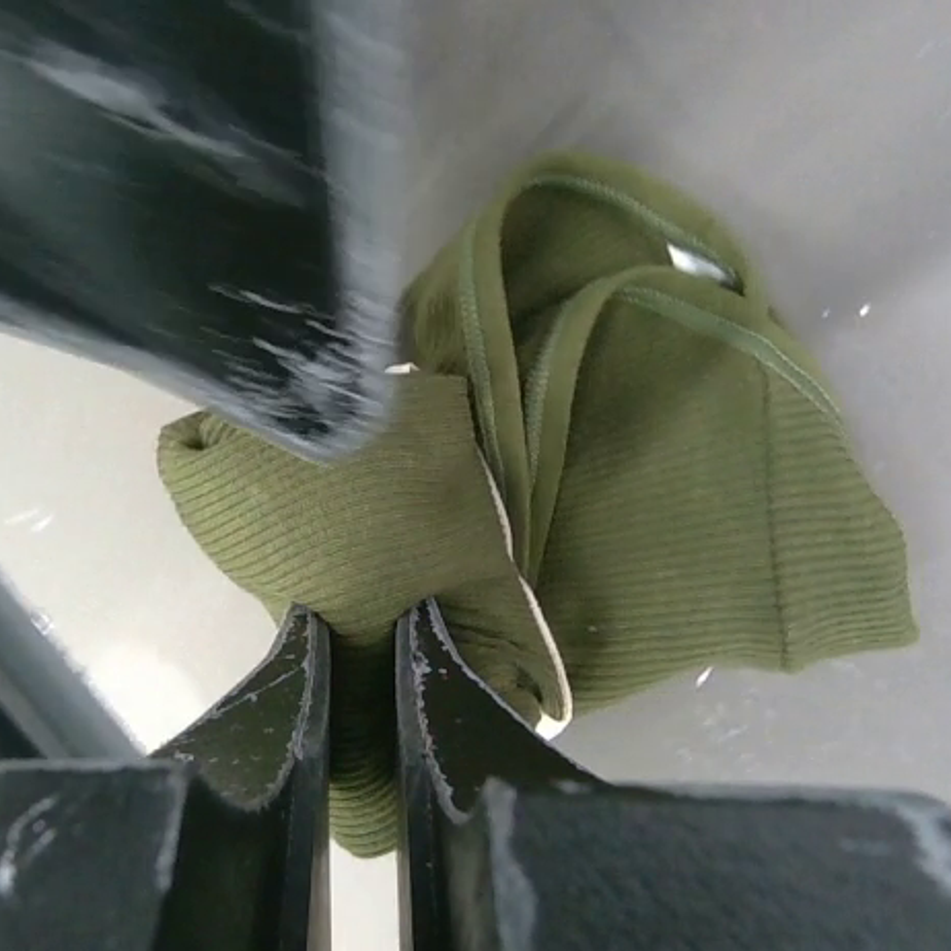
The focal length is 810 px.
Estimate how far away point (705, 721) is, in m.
0.169
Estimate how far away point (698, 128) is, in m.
0.148
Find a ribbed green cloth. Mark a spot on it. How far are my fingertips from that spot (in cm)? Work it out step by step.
Where the fingertips would meet: at (372, 610), depth ≈ 14.9 cm
Ribbed green cloth: at (696, 519), depth ≈ 14.5 cm
Ahead = object depth − fingertip depth = 14.5 − 14.9 = -0.4 cm
Right of the fingertips ≈ 5.8 cm
Down from the fingertips ≈ -1.7 cm
Total distance = √(ahead² + right² + down²) = √((-0.4)² + 5.8² + (-1.7)²) = 6.1 cm
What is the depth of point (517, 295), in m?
0.155
